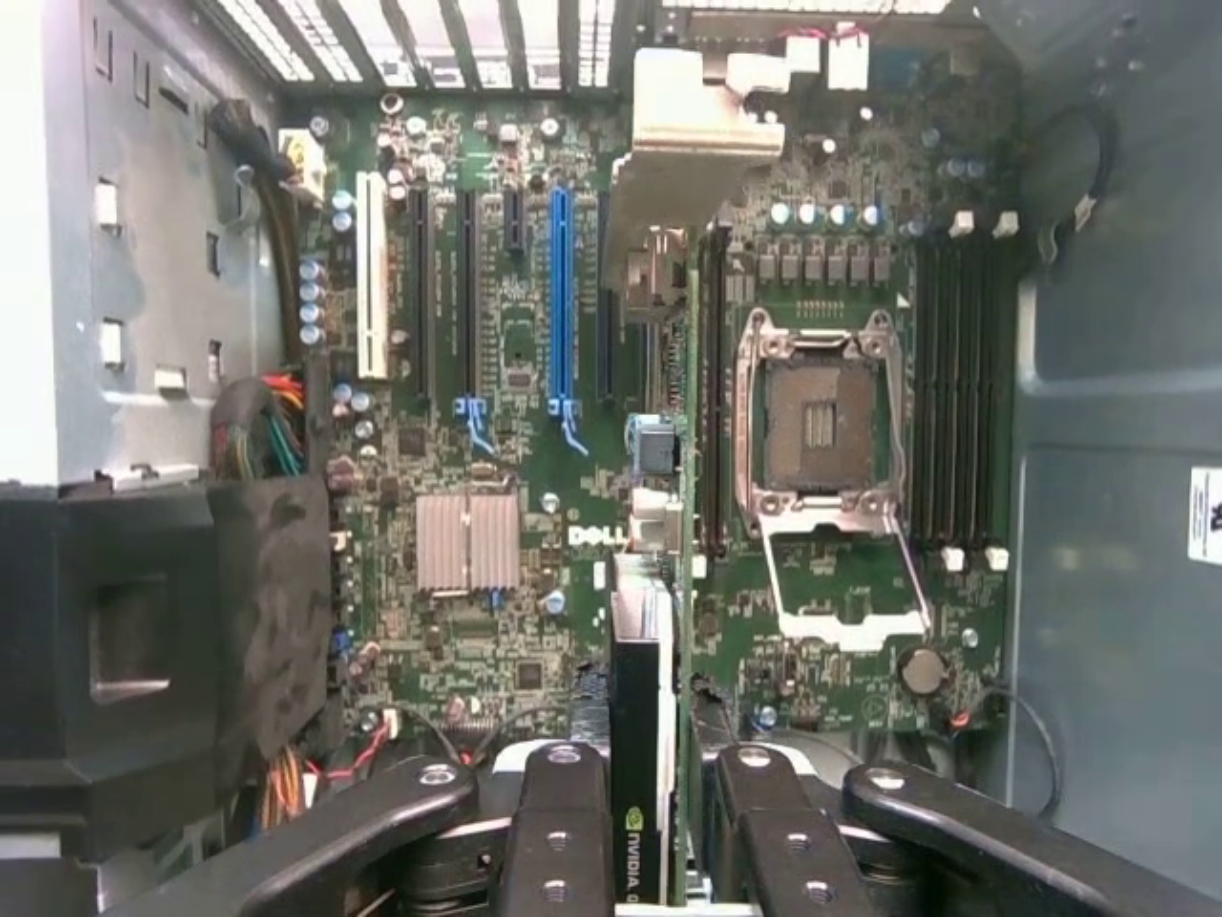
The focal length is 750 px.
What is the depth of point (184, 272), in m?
0.25
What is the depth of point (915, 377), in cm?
34.1
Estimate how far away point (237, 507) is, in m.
0.23
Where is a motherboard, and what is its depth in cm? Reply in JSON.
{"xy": [503, 419], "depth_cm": 33.3}
